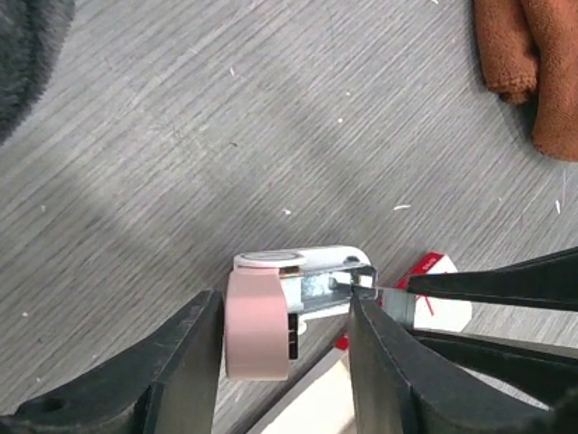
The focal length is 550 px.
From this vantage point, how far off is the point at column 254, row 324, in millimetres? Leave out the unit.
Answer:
128
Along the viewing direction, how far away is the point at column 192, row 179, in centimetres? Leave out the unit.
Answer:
19.3
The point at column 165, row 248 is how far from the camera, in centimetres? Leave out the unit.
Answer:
18.9
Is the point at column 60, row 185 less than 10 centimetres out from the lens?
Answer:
No
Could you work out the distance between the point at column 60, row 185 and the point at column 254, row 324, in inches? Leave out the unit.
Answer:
3.3
